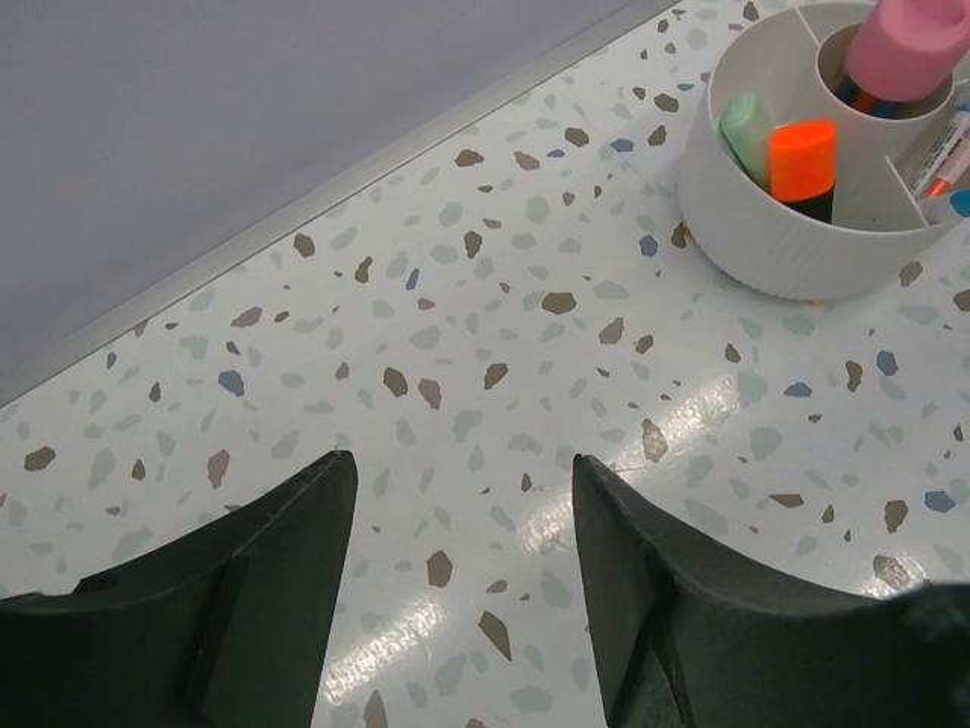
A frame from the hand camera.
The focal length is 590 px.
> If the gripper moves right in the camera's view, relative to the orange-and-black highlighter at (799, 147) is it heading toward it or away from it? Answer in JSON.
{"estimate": "toward it"}
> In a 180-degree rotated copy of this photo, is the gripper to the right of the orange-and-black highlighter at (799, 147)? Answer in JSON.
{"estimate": "yes"}
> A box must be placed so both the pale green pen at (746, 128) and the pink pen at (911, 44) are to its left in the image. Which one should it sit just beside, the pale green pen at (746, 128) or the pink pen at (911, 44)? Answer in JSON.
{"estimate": "the pink pen"}
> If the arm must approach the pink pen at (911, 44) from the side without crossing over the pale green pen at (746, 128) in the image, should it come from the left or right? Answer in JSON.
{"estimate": "right"}
